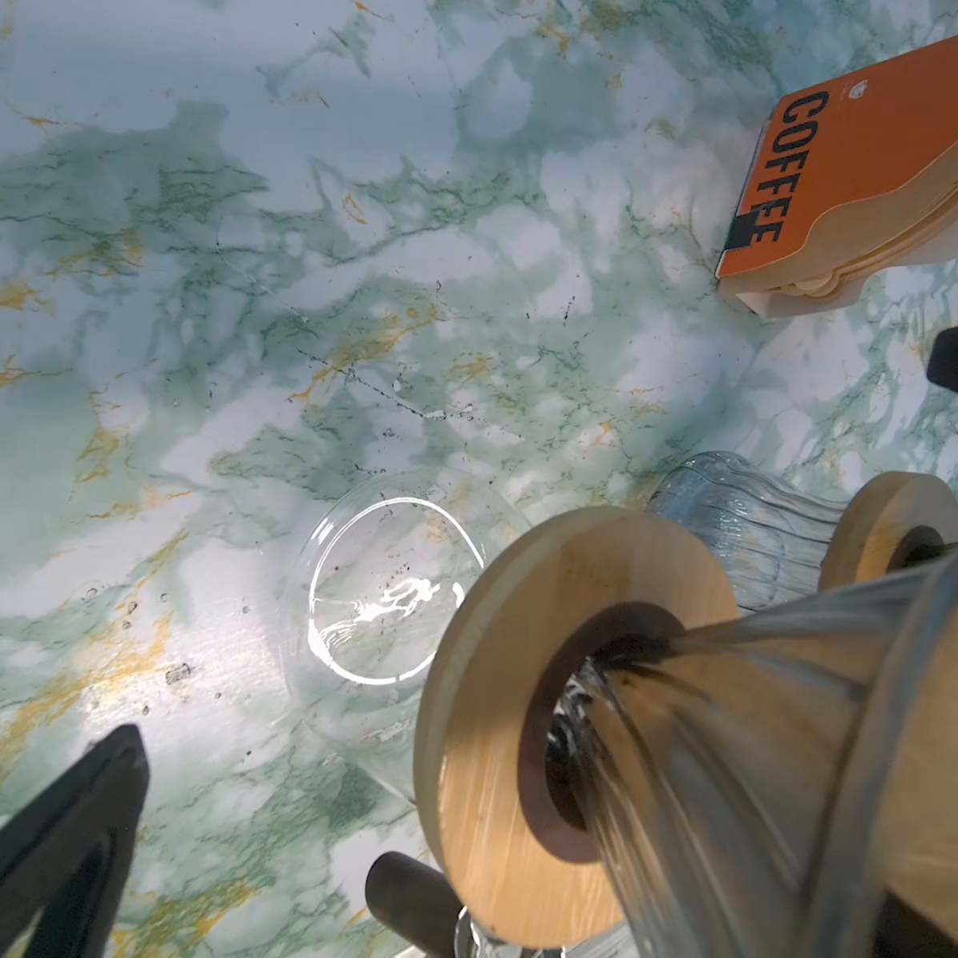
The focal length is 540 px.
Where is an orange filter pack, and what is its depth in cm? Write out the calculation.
Pixel: (899, 158)
Edge pixels: (873, 65), (951, 258)
Size in pixels = sqrt((951 - 873)^2 + (258 - 65)^2) = 208 px
Real size: about 10.3 cm
Distance from the camera = focal length * real size / size in pixels = 540 * 10.3 / 208 = 26.7 cm
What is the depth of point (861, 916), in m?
0.059
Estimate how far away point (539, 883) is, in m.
0.124
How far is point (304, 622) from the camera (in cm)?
22.3
